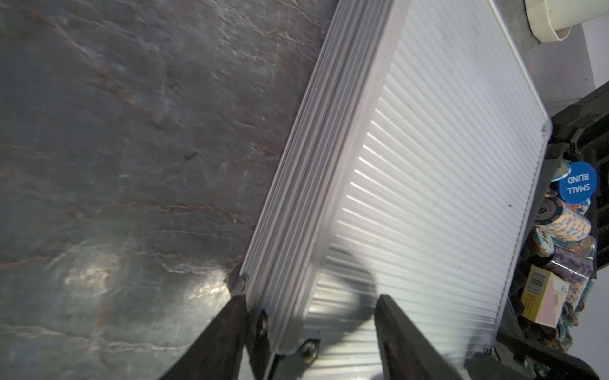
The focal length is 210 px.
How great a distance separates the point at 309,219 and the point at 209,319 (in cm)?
9.1

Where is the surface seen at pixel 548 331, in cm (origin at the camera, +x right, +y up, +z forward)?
(34.5, -19.3, 30.4)

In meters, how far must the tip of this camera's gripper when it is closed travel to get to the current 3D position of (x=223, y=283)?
0.058

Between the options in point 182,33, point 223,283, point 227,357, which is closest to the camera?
point 227,357

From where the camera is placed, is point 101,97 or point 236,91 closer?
point 101,97

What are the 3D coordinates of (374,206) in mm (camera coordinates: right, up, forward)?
(30, -8, 97)

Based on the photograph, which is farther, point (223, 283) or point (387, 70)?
point (223, 283)

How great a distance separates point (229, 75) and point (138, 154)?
0.191 feet

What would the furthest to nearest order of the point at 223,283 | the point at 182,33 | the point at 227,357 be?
the point at 223,283 → the point at 182,33 → the point at 227,357

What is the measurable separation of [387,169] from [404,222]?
1.09 inches

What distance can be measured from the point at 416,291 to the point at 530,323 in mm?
315

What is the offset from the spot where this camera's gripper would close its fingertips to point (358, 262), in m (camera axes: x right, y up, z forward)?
(0.024, 0.018, 0.003)

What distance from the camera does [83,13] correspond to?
3.44 inches

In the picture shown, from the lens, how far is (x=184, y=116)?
108mm

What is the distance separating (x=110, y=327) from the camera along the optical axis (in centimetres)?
10.1

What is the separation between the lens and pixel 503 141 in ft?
0.482

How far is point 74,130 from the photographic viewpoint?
3.51 inches

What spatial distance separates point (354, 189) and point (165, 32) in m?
0.112

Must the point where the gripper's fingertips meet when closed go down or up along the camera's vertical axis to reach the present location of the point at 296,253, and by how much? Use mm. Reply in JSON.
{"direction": "up", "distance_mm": 26}

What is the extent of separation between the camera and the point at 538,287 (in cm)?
27.8

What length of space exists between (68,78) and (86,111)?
0.013 m

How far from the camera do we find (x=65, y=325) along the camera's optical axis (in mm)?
94

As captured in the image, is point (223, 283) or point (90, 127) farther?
point (223, 283)

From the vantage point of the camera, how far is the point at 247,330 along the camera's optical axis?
94 millimetres

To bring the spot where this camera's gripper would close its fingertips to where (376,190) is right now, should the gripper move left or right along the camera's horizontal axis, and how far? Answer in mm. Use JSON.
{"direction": "right", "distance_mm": 31}

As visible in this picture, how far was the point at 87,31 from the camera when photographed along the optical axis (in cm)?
8.8

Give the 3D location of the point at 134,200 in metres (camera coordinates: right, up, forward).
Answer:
(-0.082, -0.006, 0.101)
